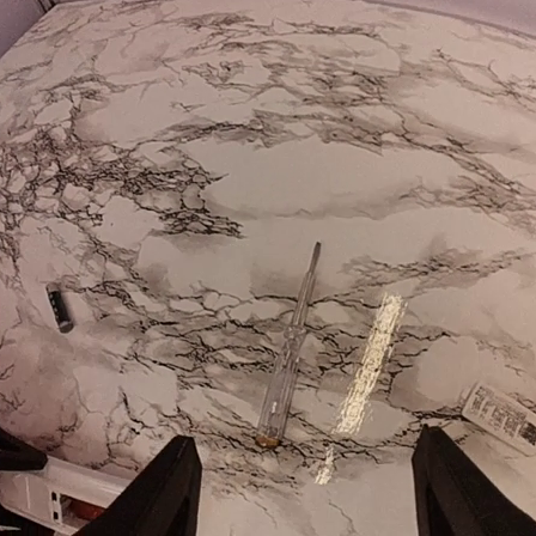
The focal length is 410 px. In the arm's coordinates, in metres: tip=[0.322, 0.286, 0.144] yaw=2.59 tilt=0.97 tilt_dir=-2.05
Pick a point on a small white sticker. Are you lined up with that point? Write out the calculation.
Small white sticker: pixel (497, 413)
Spot straight below the gripper: (331, 453)
Gap right in the picture ≈ 0.096 m
Gap up in the picture ≈ 0.014 m
Picture right, in the arm's axes = (cos(yaw), sin(yaw)) = (cos(2.59), sin(2.59)) = (-0.852, 0.524)
Picture up, in the arm's axes = (-sin(yaw), cos(yaw)) = (-0.524, -0.852)
Move = gap right × picture right + gap up × picture up = 0.096 × (-0.852, 0.524) + 0.014 × (-0.524, -0.852) = (-0.089, 0.038) m
New position = tip + move = (0.322, 0.286) + (-0.089, 0.038) = (0.233, 0.324) m
Length of the move = √((-0.089)² + 0.038²) = 0.097 m
Lined up (within 0.02 m)? 0.097 ≥ 0.02, so no
